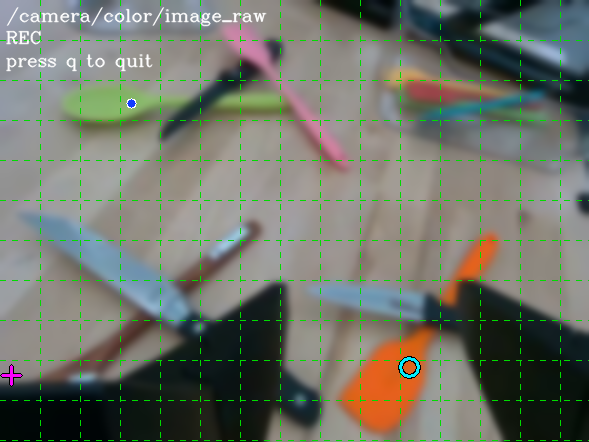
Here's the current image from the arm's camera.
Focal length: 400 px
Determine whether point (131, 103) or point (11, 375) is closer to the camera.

point (11, 375)

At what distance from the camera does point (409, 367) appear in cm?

25.5

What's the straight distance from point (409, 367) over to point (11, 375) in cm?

22.8

